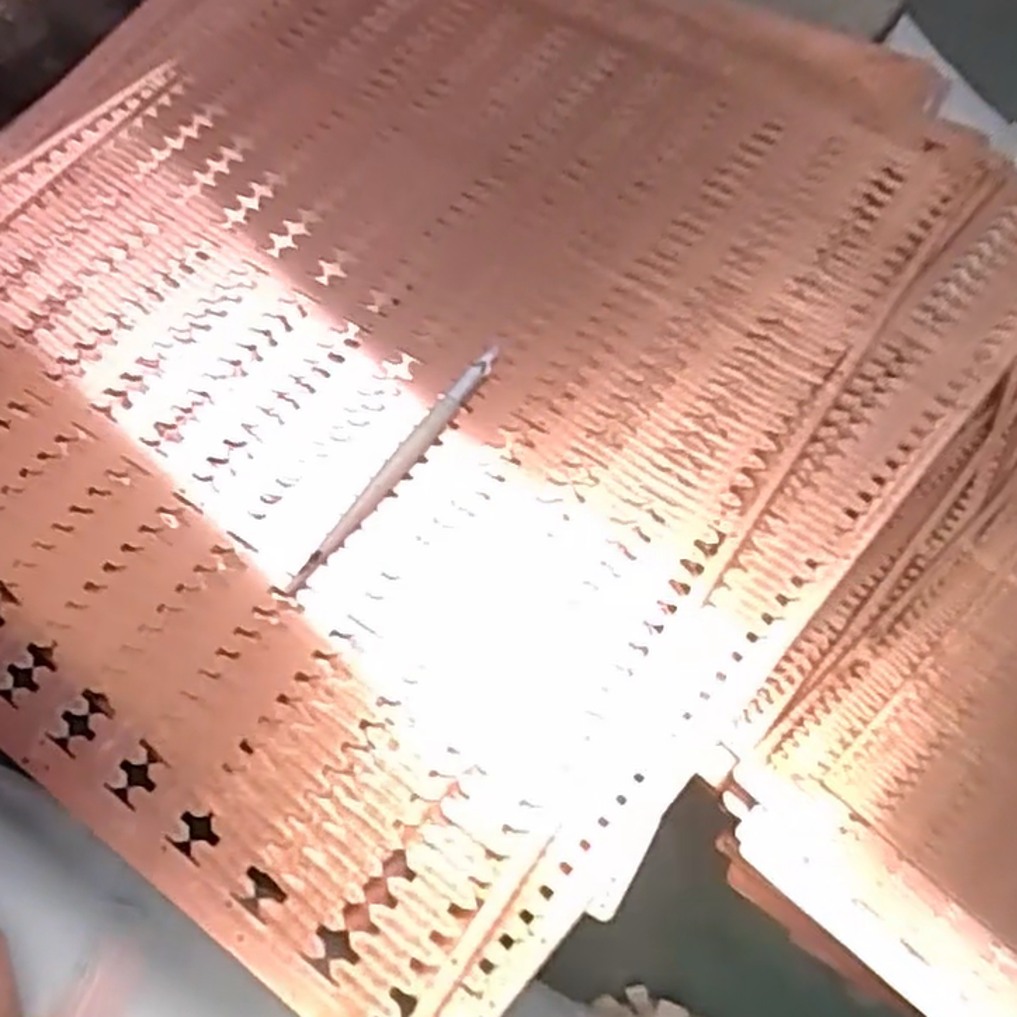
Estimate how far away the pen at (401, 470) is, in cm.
40.7
